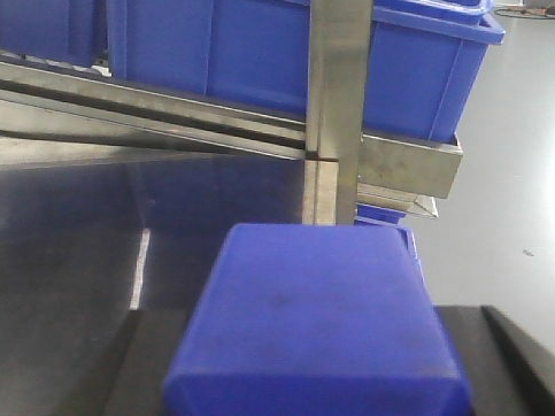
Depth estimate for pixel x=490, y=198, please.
1.998 m from the camera.

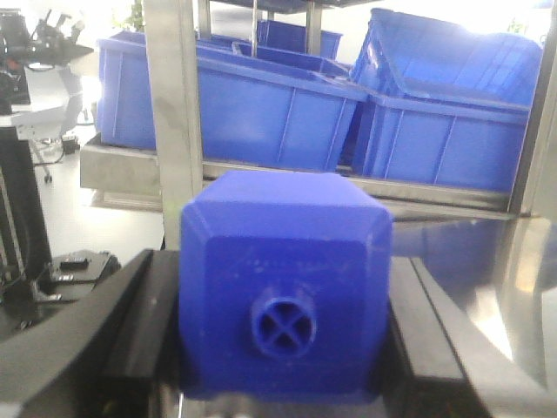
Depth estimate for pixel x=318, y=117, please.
0.796 m from the camera.

